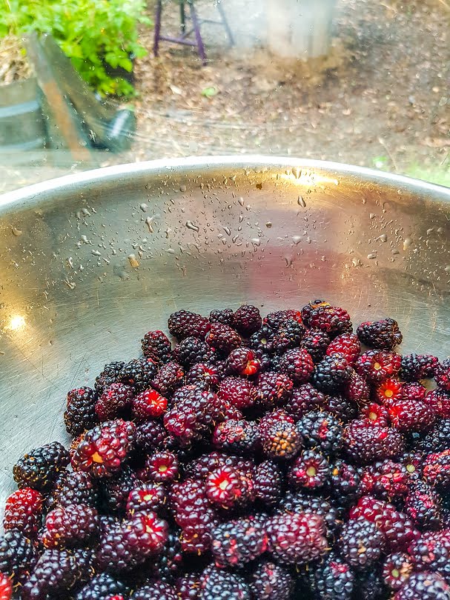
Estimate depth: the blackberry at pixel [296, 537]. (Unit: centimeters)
Roughly 31.3 centimeters from the viewpoint.
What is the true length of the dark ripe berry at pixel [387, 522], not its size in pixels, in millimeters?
It's about 28 millimeters long.
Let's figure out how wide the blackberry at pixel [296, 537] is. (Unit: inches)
The blackberry at pixel [296, 537]: about 0.8 inches.
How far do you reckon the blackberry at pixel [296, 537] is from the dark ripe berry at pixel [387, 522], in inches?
Around 1.6 inches.
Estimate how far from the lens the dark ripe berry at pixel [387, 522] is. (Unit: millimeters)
329 millimeters.
